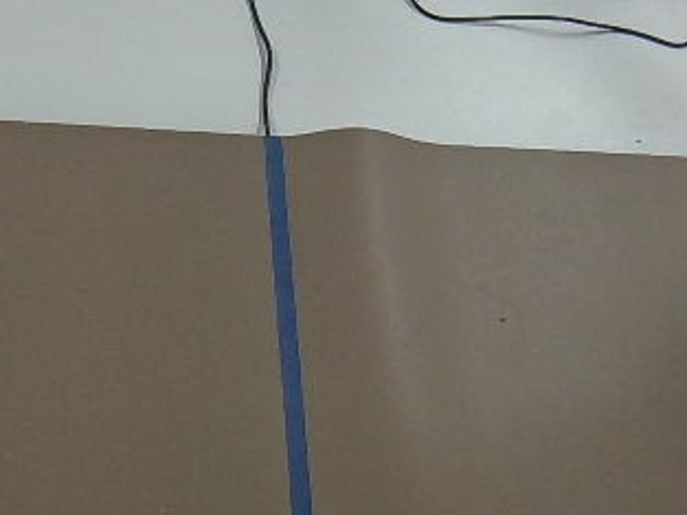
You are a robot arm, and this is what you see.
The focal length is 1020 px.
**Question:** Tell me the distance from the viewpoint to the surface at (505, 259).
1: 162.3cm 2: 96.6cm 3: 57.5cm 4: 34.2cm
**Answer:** 3

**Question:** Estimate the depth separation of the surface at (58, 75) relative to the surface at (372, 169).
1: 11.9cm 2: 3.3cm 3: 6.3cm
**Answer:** 1

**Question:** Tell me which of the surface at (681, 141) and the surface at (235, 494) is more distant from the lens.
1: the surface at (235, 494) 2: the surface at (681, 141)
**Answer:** 2

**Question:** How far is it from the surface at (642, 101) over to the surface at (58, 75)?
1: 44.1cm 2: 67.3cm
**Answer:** 1

